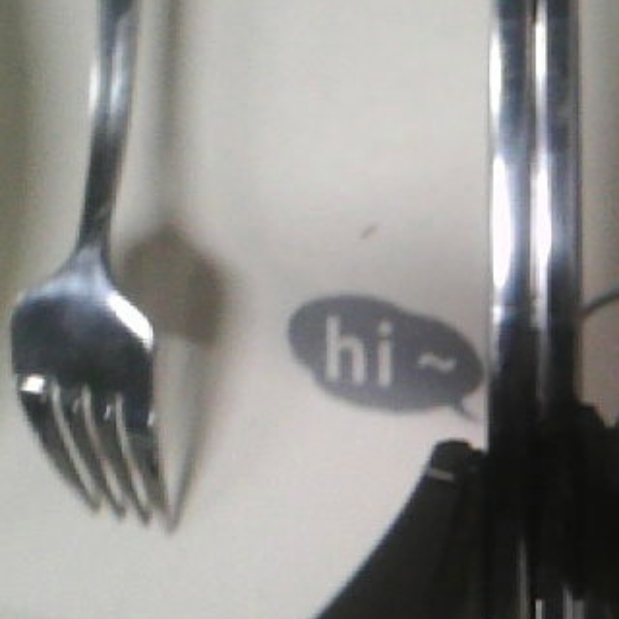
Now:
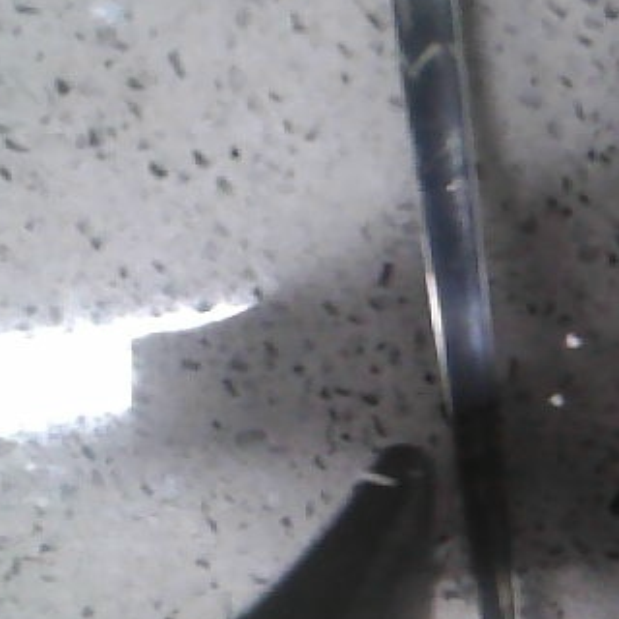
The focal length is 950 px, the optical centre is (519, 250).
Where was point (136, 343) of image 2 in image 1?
out of view
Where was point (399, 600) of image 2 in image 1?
on the gripper
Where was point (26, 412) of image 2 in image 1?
out of view
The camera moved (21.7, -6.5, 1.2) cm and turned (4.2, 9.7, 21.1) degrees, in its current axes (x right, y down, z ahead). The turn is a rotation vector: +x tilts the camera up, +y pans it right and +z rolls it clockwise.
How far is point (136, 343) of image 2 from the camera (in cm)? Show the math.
Same point in image 1: out of view, so can't triangulate
Depth ≈ 12.4 cm
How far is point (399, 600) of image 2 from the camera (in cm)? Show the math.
Same point in image 1: it moves with the camera, so can't triangulate
Depth ≈ 8.8 cm
